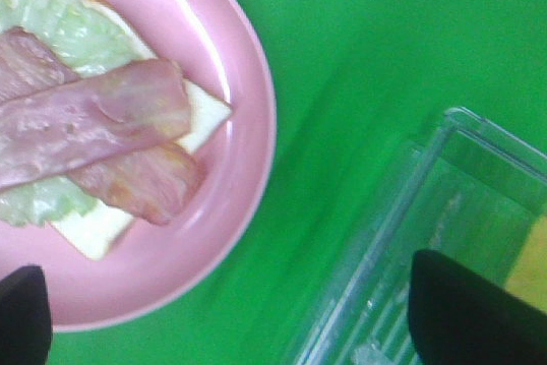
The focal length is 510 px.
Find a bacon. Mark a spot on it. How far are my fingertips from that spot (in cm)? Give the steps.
Where the fingertips would meet: pixel (222, 293), depth ~ 12.0 cm
Bacon: pixel (49, 133), depth ~ 25.2 cm
Forward = object depth - fingertip depth = 25.2 - 12.0 = 13.2 cm
Right of the fingertips ~ -8.6 cm
Down from the fingertips ~ -4.5 cm
Total distance = sqrt(forward**2 + right**2 + down**2) = sqrt(13.2**2 + (-8.6)**2 + (-4.5)**2) = 16.4 cm
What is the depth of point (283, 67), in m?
0.30
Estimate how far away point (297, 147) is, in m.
0.30
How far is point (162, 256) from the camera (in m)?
0.28
